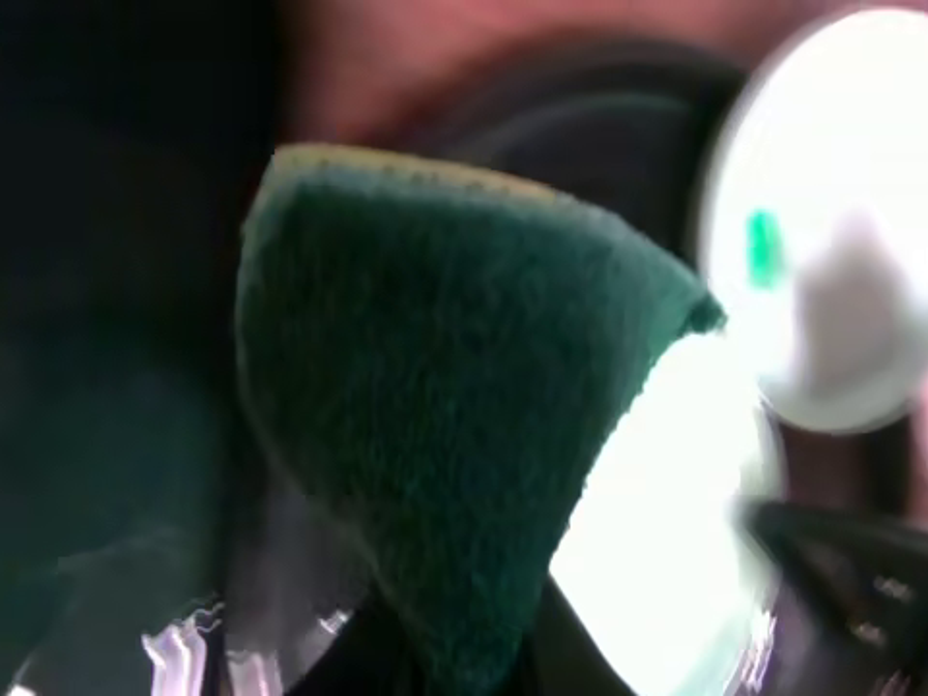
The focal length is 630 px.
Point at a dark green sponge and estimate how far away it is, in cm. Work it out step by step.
Pixel: (461, 387)
Edge pixels: (238, 278), (580, 490)
Size in pixels = sqrt((580 - 238)^2 + (490 - 278)^2) = 402 px
Physical size: about 4.6 cm
Distance from the camera = focal length * physical size / size in pixels = 630 * 4.6 / 402 = 7.2 cm
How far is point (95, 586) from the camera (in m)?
0.16
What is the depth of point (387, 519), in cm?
6.7
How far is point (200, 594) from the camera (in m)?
0.17
